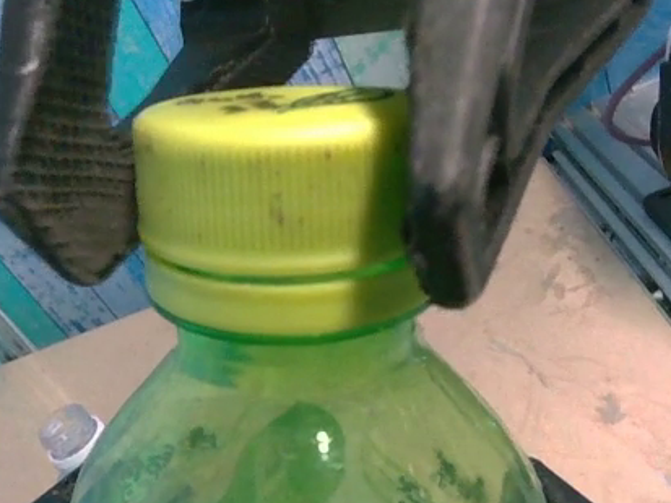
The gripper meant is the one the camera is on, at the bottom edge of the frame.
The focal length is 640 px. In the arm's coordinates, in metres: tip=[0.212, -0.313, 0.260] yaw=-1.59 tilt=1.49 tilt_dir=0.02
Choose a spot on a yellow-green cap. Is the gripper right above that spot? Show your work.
Yellow-green cap: pixel (270, 202)
Going straight down, the gripper lands at: (307, 494)
Gap right in the image ≈ 0.021 m (measured parallel to the ground, though from here the point appears left of the landing spot)
Gap up in the image ≈ -0.013 m (measured parallel to the ground, though from here the point appears above the landing spot)
Image right, in the arm's axes = (cos(yaw), sin(yaw)) = (cos(-1.59), sin(-1.59)) = (-0.019, -1.000)
Image up, in the arm's axes = (-sin(yaw), cos(yaw)) = (1.000, -0.019)
Move = gap right × image right + gap up × image up = 0.021 × (-0.019, -1.000) + (-0.013) × (1.000, -0.019) = (-0.013, -0.021) m
Target = tip + move = (0.212, -0.313) + (-0.013, -0.021) = (0.199, -0.334) m
Length of the move = √((-0.013)² + (-0.021)²) = 0.025 m
Lined up (within 0.02 m)? 0.025 ≥ 0.02, so no
